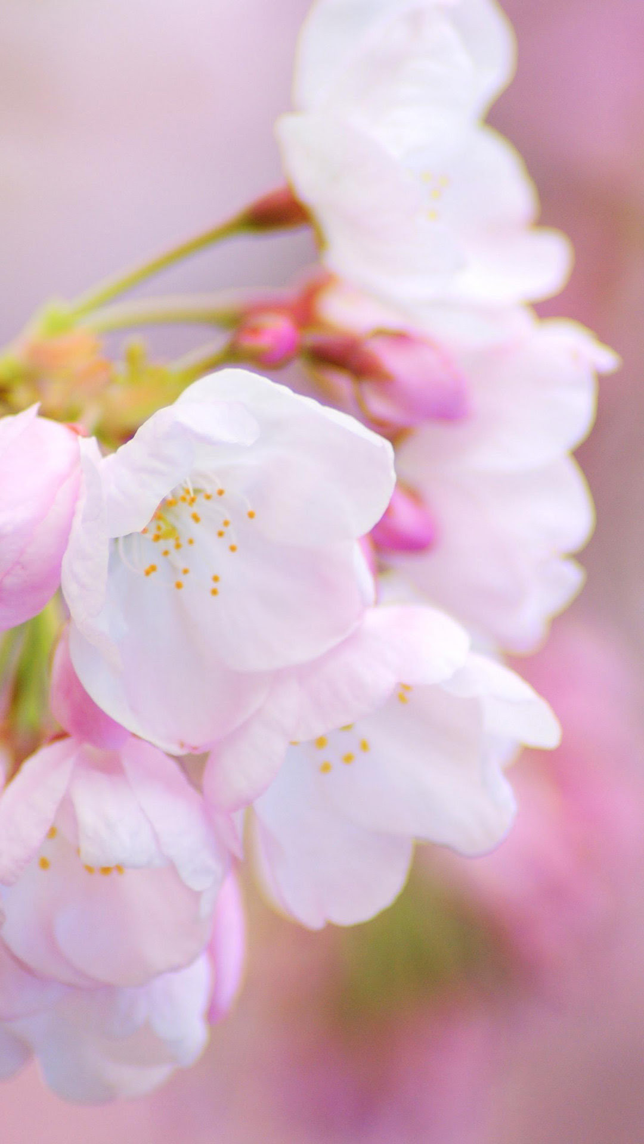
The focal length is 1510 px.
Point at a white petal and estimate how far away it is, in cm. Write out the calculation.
Location: (304, 461)
Endpoints: (207, 376), (372, 525)
Size in the image = √((372 - 207)² + (525 - 376)²) = 222 px
Physical size ≈ 1.6 cm
Distance = focal length × physical size / size in the image = 1510 × 1.6 / 222 = 10.9 cm
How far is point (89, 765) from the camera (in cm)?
10.7
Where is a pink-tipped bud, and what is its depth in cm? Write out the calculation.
Location: (398, 376)
Endpoints: (314, 341), (467, 406)
Size in the image = √((467 - 314)² + (406 - 341)²) = 166 px
Physical size ≈ 1.4 cm
Distance = focal length × physical size / size in the image = 1510 × 1.4 / 166 = 12.7 cm
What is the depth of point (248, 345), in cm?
12.8
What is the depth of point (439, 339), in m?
0.130
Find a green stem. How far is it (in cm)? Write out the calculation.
Location: (156, 266)
Endpoints: (69, 314), (245, 217)
Size in the image = √((245 - 69)² + (314 - 217)²) = 201 px
Physical size ≈ 1.8 cm
Distance = focal length × physical size / size in the image = 1510 × 1.8 / 201 = 13.5 cm
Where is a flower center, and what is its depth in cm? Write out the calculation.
Location: (189, 538)
Endpoints: (140, 575), (244, 498)
Size in the image = √((244 - 140)² + (575 - 498)²) = 129 px
Physical size ≈ 1.0 cm
Distance = focal length × physical size / size in the image = 1510 × 1.0 / 129 = 11.7 cm
